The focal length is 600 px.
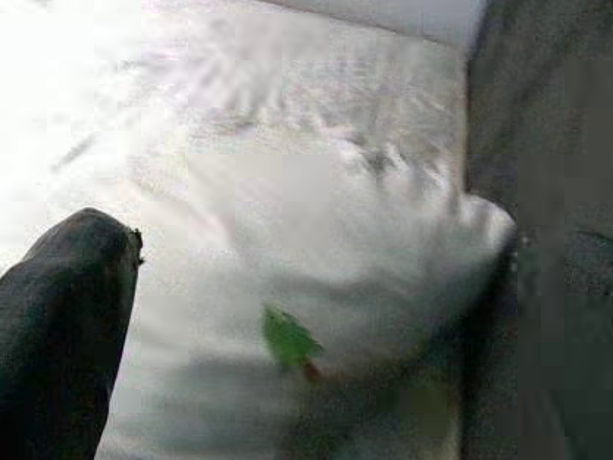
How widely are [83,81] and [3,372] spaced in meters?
0.91

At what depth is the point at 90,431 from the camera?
0.08 metres

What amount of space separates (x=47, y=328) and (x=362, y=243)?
0.40 metres

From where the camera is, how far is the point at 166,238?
402mm

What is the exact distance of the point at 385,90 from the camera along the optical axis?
3.373ft

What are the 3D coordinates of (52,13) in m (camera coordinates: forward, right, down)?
(1.056, -0.456, -0.388)

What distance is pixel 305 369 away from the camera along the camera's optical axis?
384 mm

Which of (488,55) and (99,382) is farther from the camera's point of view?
(488,55)

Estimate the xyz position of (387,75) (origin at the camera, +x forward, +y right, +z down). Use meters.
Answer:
(1.078, 0.143, -0.276)

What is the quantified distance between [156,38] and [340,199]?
704 millimetres

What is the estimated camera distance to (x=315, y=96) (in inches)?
38.38

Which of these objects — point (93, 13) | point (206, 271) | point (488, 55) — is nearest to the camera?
point (206, 271)

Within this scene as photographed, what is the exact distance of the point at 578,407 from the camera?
91 millimetres

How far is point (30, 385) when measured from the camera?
0.204ft

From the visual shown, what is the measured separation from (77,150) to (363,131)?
16.17 inches

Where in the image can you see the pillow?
[297, 256]

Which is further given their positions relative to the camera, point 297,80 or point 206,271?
point 297,80

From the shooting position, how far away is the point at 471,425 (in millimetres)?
496
